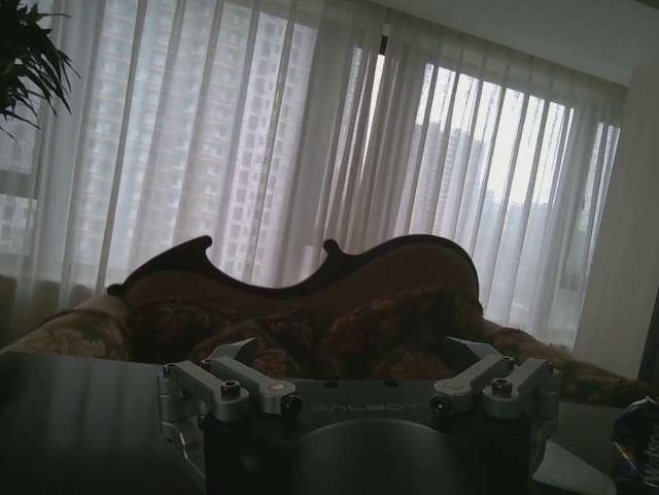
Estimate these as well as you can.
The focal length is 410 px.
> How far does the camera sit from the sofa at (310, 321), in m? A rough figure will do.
1.6 m.
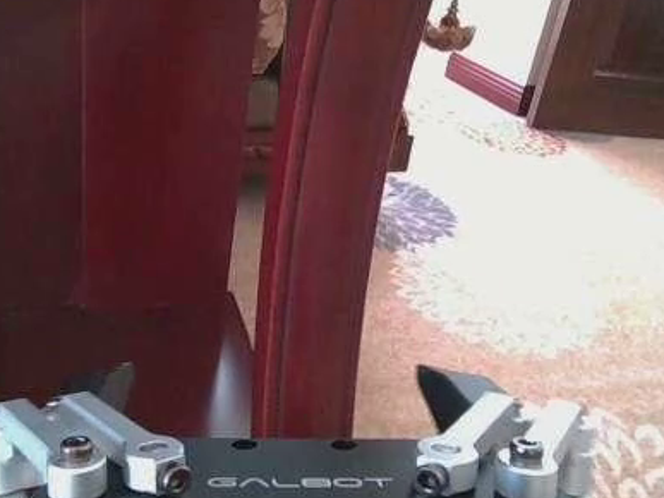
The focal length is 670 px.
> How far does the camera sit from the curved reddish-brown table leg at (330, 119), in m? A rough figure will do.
0.4 m.
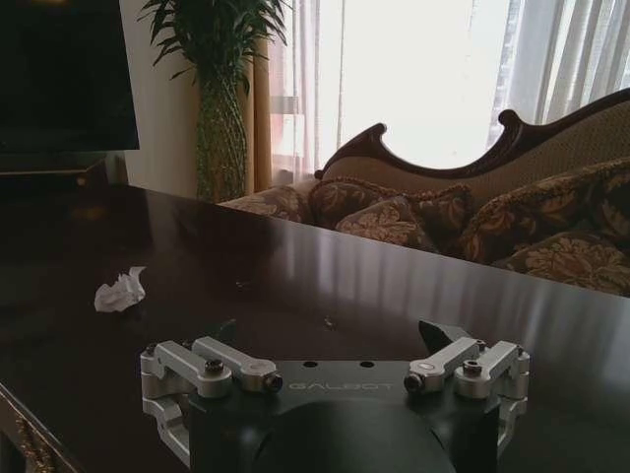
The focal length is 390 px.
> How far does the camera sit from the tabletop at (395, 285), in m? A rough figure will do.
0.4 m.
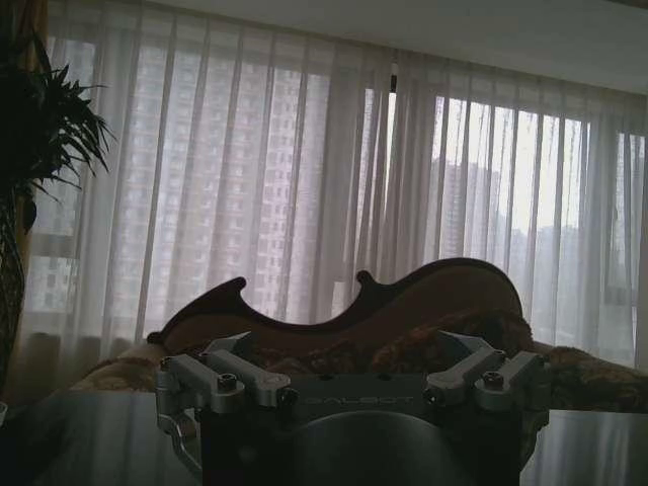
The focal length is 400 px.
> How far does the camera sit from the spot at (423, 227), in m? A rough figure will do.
2.4 m.
